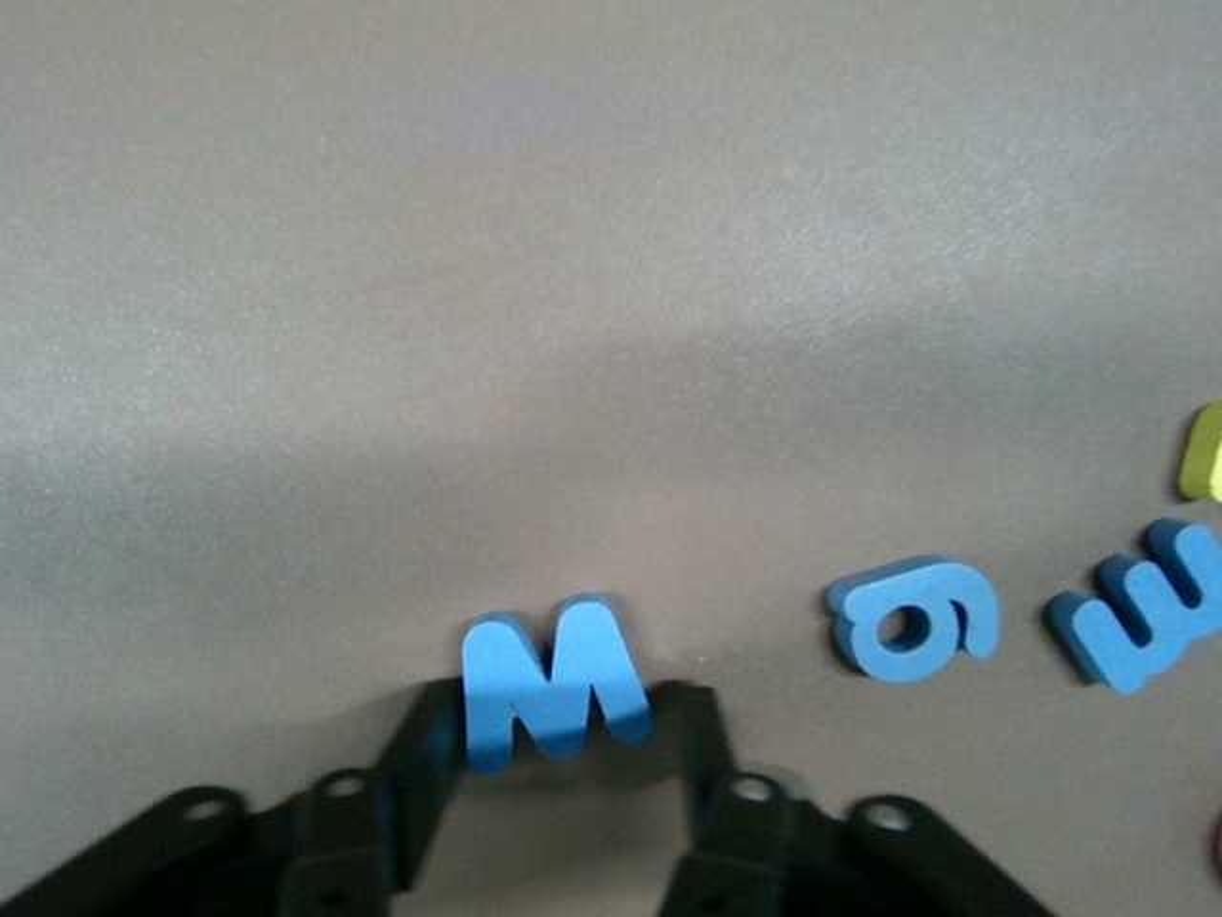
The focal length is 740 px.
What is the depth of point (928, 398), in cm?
15.7
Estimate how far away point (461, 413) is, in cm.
14.8
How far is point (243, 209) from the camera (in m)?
0.140
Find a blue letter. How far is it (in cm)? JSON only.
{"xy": [506, 686], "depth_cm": 14.7}
